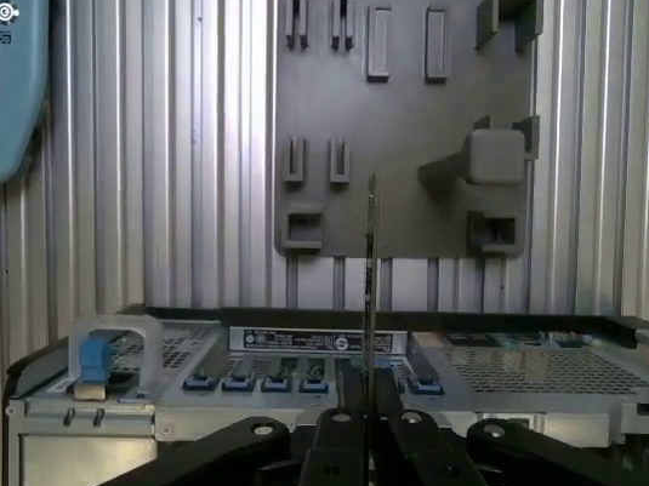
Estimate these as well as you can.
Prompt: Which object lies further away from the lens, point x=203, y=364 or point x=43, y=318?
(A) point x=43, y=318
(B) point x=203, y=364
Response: A

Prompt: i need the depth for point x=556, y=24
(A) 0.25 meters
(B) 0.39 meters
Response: B

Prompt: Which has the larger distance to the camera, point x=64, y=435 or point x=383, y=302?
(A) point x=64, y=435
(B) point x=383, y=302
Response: B

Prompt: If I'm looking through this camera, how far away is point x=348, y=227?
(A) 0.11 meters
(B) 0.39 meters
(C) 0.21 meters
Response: B

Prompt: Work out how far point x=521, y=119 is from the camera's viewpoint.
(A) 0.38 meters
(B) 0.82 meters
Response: A

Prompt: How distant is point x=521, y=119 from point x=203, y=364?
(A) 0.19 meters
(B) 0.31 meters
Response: B

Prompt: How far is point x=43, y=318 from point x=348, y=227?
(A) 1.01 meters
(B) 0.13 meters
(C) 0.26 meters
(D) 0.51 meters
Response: C

